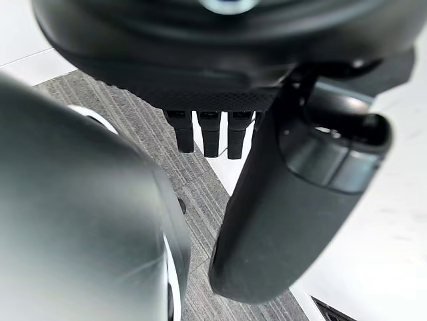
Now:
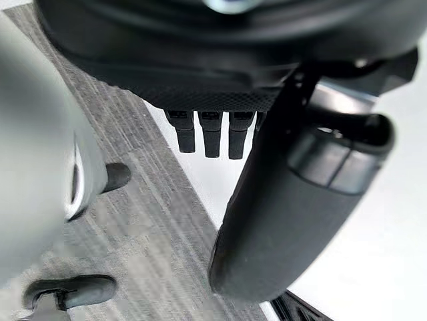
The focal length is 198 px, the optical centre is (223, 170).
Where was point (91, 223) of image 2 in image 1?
hidden
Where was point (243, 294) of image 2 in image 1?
on the gripper
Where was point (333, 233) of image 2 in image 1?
on the gripper
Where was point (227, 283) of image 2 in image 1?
on the gripper
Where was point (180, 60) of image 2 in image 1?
on the gripper
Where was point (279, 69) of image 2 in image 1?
on the gripper
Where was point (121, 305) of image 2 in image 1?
out of view
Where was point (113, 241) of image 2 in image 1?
hidden
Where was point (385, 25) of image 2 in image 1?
on the gripper
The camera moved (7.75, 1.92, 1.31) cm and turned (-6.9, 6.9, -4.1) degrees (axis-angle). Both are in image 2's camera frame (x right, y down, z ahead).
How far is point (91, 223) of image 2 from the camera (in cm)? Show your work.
In image 1: hidden, so can't triangulate
Depth by eye ≈ 51.0 cm
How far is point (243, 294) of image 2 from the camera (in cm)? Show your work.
In image 1: it moves with the camera, so can't triangulate
Depth by eye ≈ 6.3 cm
